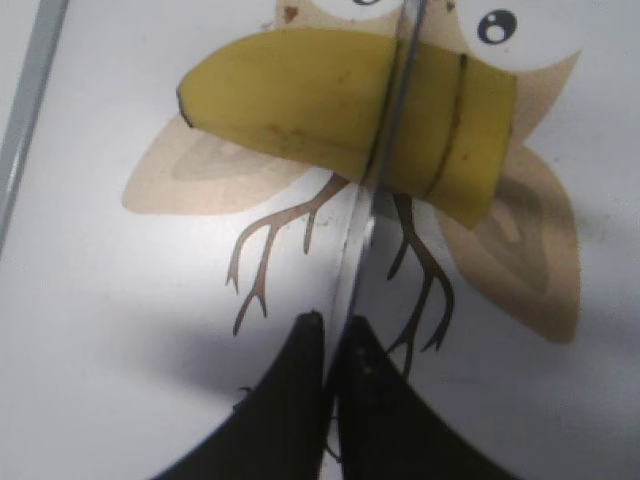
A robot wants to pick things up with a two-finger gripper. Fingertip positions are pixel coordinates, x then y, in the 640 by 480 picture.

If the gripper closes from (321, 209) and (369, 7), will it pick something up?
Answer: Yes

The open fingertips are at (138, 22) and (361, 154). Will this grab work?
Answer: No

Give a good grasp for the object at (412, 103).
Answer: [[315, 210], [363, 3]]

